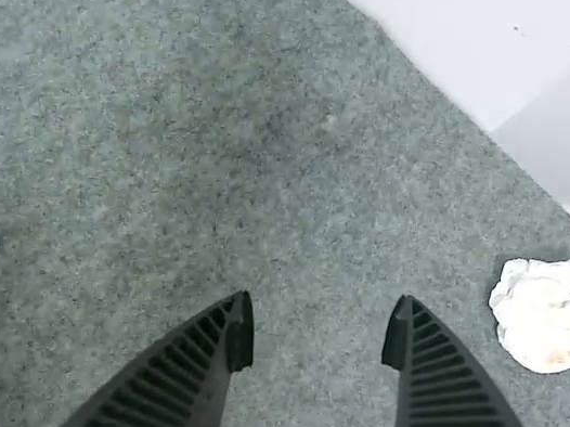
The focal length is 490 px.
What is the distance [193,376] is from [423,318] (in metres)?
0.06

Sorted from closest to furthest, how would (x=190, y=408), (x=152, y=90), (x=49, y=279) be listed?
(x=190, y=408)
(x=49, y=279)
(x=152, y=90)

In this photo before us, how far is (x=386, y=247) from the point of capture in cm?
29.3

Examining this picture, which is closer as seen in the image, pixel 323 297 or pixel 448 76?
pixel 323 297

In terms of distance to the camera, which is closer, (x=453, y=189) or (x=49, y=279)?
(x=49, y=279)

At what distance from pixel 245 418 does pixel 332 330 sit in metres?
0.07

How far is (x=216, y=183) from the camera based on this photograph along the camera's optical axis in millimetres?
287

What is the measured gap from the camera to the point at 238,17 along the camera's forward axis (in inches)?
12.61

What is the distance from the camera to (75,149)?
282 millimetres

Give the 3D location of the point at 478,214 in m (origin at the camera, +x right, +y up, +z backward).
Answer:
(0.122, 0.000, -0.308)

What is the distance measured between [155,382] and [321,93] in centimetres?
24.9

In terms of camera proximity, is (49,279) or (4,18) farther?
(4,18)

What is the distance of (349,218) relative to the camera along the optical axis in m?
0.29

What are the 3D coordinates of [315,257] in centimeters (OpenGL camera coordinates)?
(1.8, -2.6, -28.5)

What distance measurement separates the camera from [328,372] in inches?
10.59

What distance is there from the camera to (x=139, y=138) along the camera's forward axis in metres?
0.29

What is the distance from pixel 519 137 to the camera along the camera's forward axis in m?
0.31

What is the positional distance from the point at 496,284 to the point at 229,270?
6.29 inches

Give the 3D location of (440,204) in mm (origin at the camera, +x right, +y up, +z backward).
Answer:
(98, 6, -306)

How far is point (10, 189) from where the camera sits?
0.27m

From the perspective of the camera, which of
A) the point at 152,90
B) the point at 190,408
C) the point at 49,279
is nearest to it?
the point at 190,408

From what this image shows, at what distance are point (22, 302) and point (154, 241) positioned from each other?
7.3cm

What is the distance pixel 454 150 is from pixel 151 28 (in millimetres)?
206
